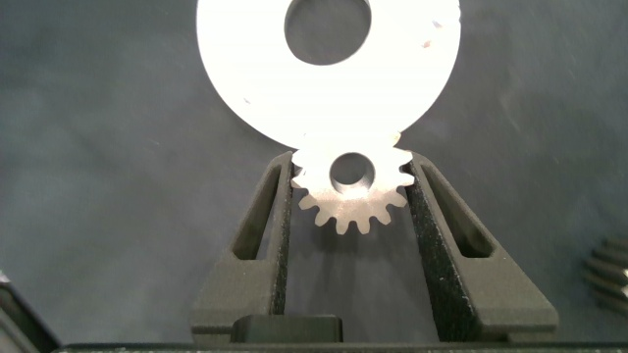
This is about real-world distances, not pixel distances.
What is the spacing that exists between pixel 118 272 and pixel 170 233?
0.039m

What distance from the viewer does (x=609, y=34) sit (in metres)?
0.167

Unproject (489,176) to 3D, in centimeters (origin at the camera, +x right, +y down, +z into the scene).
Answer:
(9.2, 0.0, 17.1)

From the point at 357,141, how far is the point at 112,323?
0.602 ft

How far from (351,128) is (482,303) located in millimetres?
61

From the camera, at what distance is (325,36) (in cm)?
17.5

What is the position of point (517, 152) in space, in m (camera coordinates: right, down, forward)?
(0.107, -0.013, 0.170)

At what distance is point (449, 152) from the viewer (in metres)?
0.172

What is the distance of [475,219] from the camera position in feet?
0.277

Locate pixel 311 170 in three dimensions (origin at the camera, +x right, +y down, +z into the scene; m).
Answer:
(-0.002, -0.002, 0.106)

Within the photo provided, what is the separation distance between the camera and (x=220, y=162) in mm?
179

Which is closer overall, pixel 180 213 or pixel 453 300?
pixel 453 300

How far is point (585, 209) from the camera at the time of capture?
0.553 ft

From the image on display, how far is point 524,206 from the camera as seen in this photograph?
0.170 m

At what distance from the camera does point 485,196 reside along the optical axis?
17.1 cm

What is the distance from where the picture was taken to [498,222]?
171 mm

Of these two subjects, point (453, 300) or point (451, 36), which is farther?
point (451, 36)

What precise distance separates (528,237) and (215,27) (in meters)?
0.205

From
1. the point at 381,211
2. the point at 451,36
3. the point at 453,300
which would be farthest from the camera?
the point at 451,36

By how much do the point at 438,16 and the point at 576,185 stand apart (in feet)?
0.383

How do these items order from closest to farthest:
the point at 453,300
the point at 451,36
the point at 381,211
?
the point at 453,300
the point at 381,211
the point at 451,36

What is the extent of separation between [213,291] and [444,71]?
6.15 inches
